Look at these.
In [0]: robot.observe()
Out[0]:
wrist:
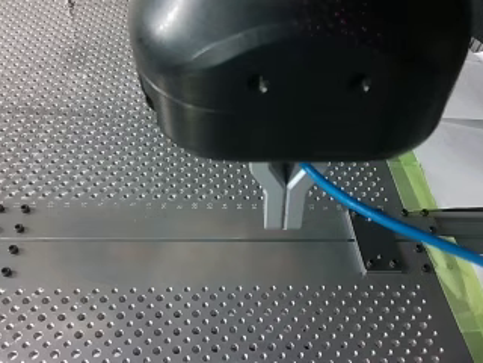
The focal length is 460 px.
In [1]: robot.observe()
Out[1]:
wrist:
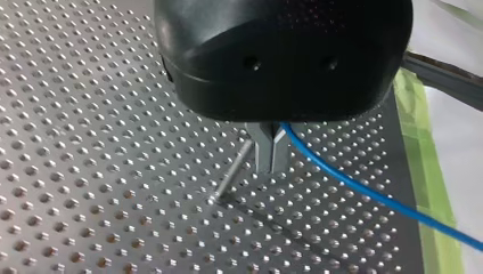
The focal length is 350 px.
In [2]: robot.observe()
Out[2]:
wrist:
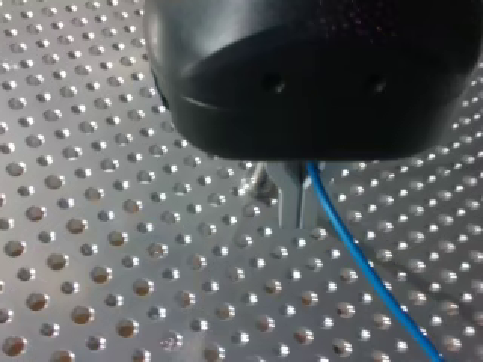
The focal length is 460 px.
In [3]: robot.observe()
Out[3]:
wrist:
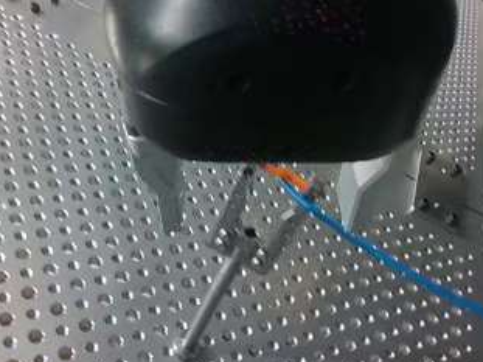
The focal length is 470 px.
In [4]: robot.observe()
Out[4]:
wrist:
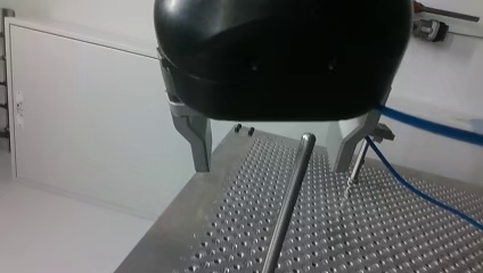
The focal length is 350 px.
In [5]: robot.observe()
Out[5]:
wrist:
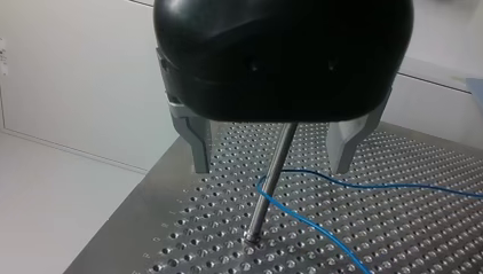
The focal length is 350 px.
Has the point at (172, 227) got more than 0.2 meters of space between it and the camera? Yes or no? yes
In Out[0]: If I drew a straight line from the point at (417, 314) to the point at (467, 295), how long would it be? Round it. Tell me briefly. About 0.07 meters.
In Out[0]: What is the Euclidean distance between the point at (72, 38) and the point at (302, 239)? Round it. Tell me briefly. It comes to 0.56 meters.
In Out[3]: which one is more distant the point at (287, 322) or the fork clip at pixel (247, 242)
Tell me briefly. the point at (287, 322)
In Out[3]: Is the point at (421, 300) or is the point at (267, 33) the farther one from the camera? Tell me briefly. The point at (421, 300), I'd say.
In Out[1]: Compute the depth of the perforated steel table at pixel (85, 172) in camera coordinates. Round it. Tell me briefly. Somewhere near 0.30 meters.
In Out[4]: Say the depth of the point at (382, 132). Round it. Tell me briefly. It's 0.53 meters away.
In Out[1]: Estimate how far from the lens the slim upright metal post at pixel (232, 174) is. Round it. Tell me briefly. I'd say 0.29 meters.
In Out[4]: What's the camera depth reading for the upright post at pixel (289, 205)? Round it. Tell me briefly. Depth: 0.29 meters.
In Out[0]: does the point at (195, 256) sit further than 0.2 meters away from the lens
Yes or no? yes
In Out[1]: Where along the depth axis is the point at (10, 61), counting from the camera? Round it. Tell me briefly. Approximately 0.34 meters.
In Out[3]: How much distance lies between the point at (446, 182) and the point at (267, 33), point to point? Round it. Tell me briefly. About 0.47 meters, straight-line.
